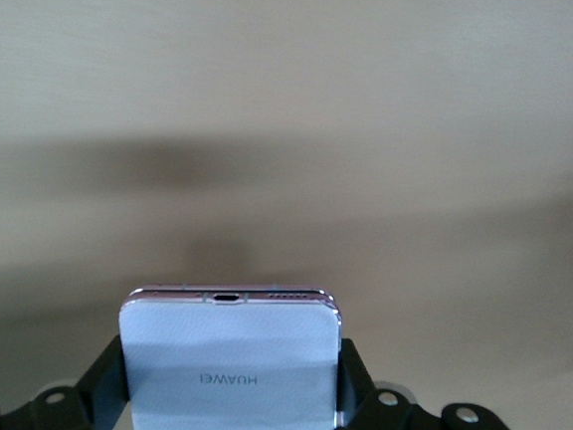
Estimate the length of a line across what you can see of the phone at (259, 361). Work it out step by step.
Real span ≈ 7.2 cm
Opposite edges: (125, 361), (337, 361)
Apparent span = 337 - 125 = 212 px
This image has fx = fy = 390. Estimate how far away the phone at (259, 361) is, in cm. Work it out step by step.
Depth = focal length × real span / apparent span = 390 × 7.2 / 212 = 13.2 cm
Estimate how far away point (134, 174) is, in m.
0.212
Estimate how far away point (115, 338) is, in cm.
14.7
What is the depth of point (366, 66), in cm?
23.6
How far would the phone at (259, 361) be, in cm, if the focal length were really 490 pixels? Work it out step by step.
Depth = focal length × real span / apparent span = 490 × 7.2 / 212 = 16.6 cm
